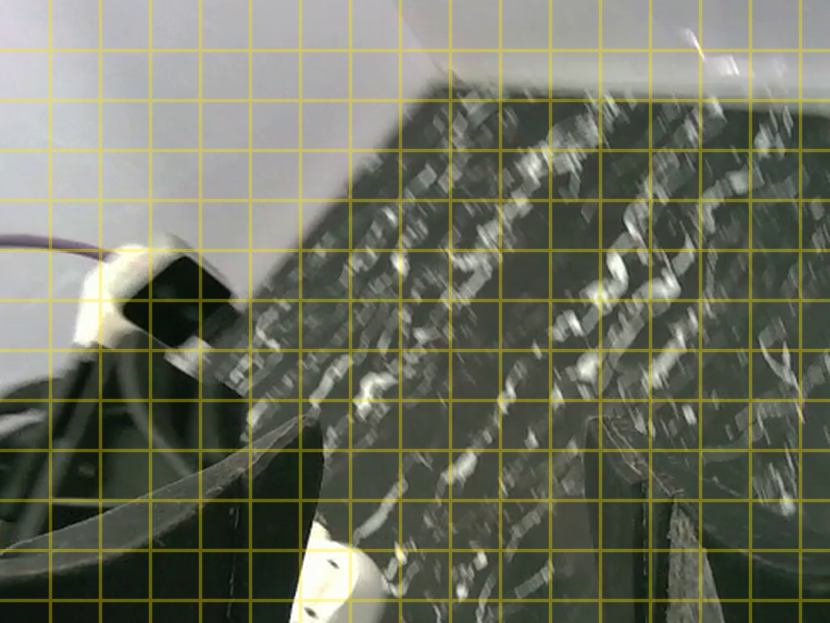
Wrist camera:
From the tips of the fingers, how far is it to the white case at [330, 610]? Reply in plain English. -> Distance from the claw tips to the white case at [330, 610] is estimated at 3.9 inches.
